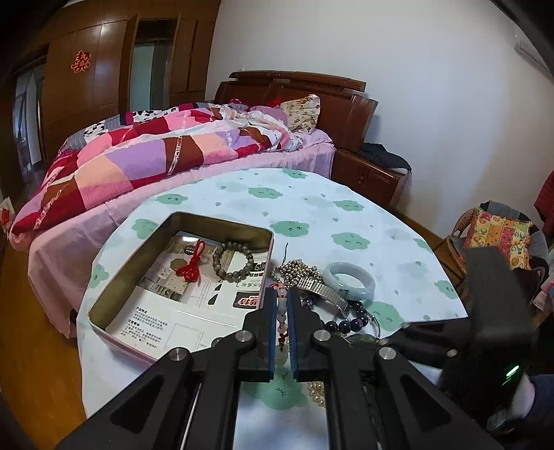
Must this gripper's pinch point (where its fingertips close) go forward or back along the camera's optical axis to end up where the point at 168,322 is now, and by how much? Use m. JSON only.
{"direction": "forward", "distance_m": 0.058}

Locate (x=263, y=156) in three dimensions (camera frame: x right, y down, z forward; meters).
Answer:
(-0.087, -0.443, 1.099)

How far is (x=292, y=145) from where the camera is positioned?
124.3cm

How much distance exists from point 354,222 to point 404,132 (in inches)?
59.90

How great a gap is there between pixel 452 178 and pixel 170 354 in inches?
74.86

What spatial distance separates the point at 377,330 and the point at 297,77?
2137mm

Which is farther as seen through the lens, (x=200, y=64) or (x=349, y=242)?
(x=200, y=64)

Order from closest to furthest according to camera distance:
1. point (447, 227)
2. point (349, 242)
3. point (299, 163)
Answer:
point (349, 242) → point (299, 163) → point (447, 227)

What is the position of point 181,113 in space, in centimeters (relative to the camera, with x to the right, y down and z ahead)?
(-59.3, -76.2, 103.2)

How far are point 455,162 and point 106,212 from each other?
2.126 meters

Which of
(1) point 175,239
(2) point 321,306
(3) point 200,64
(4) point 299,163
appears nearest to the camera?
(2) point 321,306

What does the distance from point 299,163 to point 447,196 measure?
124.9 cm

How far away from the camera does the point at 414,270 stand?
1.016 ft

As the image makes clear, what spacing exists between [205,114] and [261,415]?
1.483 m

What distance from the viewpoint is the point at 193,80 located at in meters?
2.434

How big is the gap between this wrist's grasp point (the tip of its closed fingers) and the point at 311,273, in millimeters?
147

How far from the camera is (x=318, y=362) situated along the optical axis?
0.068m

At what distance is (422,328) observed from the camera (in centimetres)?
14.1

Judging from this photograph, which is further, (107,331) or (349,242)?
(349,242)

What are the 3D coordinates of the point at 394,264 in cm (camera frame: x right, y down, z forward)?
(19.4, 4.4, 31.9)

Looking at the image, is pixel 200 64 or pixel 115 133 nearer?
pixel 115 133

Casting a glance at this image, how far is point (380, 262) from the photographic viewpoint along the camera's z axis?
32.2cm

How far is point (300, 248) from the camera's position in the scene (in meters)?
0.326

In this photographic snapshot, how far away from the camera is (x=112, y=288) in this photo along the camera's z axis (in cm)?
16.0

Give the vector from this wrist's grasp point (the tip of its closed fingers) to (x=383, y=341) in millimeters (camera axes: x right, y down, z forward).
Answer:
(87, 52, 18)

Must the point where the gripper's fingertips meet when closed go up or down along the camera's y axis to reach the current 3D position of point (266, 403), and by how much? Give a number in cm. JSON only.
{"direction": "down", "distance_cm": 10.9}

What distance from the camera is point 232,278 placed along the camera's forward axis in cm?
25.7
